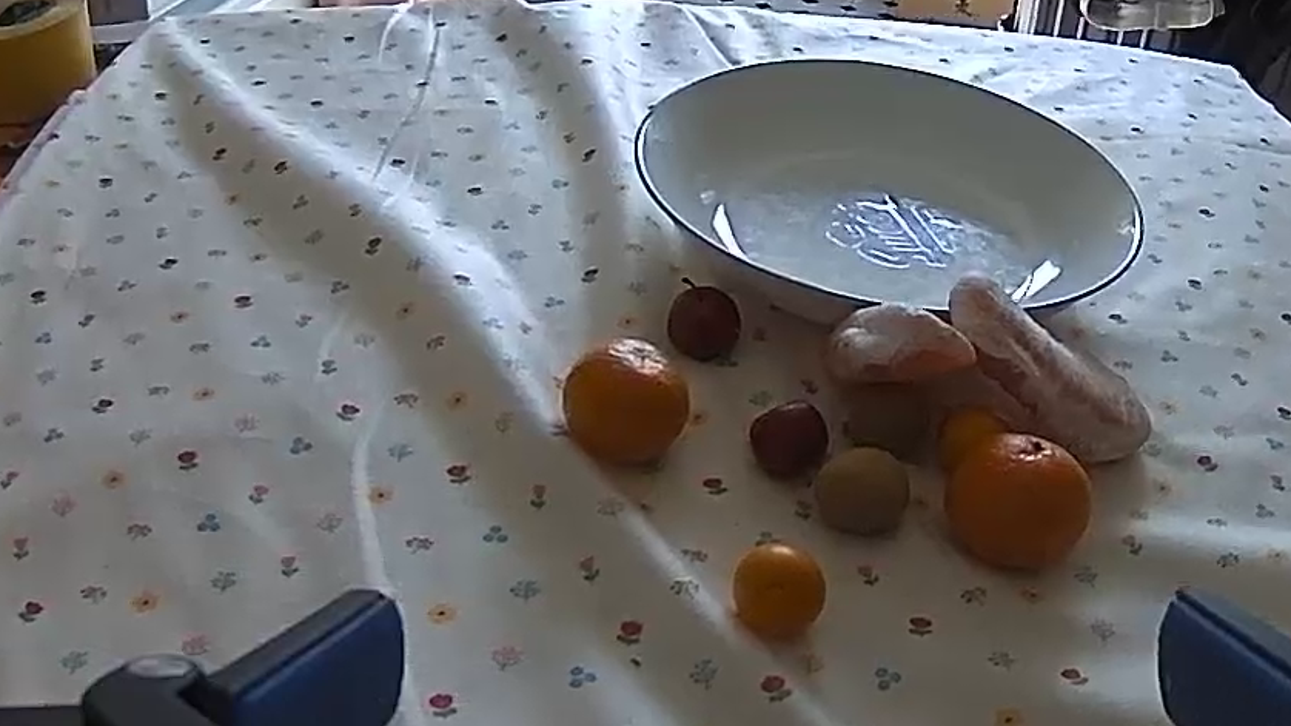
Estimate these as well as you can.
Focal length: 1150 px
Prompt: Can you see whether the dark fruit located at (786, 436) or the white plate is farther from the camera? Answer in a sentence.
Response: Comparing the dark fruit located at (786, 436) with the white plate, the object at greater depth is the white plate.

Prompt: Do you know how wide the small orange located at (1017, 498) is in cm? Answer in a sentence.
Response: In reality, the small orange located at (1017, 498) is 4.4 cm wide.

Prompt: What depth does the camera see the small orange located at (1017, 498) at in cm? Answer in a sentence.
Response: From where the picture was taken, the small orange located at (1017, 498) is about 32.8 cm away.

